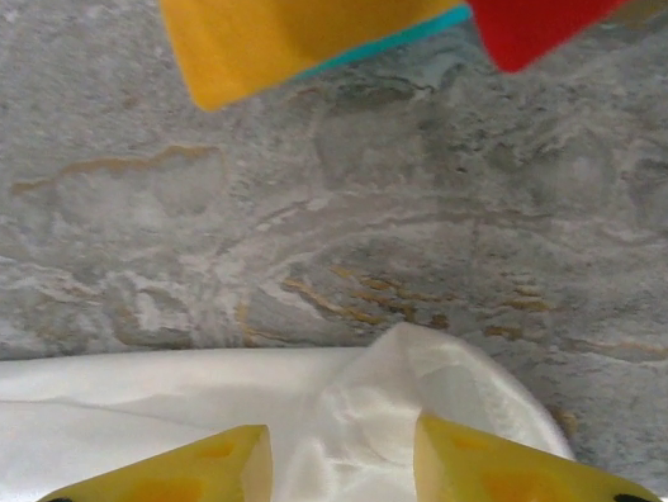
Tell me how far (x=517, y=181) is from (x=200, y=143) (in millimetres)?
75

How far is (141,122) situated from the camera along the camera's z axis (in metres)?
0.13

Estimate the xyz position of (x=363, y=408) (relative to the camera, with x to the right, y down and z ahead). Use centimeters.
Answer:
(0.7, 3.8, 11.9)

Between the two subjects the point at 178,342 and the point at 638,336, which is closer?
the point at 638,336

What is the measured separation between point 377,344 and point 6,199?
0.11 m

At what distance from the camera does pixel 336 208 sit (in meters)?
0.12

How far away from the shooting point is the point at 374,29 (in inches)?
2.71

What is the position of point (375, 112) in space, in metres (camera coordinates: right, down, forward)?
(0.009, -0.031, 0.110)

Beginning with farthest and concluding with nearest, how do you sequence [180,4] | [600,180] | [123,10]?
[123,10]
[600,180]
[180,4]

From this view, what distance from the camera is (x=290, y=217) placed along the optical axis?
120 mm

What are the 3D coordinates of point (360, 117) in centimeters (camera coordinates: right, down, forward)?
(0.6, -3.0, 11.1)

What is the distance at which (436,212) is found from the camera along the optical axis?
11.0 centimetres

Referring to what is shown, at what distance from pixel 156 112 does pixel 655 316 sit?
124 mm

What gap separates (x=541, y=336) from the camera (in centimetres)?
10.9

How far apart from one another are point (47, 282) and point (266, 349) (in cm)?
7.0

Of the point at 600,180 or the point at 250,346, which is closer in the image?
the point at 600,180

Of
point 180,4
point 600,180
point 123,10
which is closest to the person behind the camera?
point 180,4

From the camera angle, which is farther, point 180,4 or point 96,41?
point 96,41

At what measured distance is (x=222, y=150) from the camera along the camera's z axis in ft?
0.40

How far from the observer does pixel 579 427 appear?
11.0 centimetres

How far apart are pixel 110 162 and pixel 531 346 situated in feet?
0.38

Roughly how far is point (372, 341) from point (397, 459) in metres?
0.03

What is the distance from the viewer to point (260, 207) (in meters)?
0.12
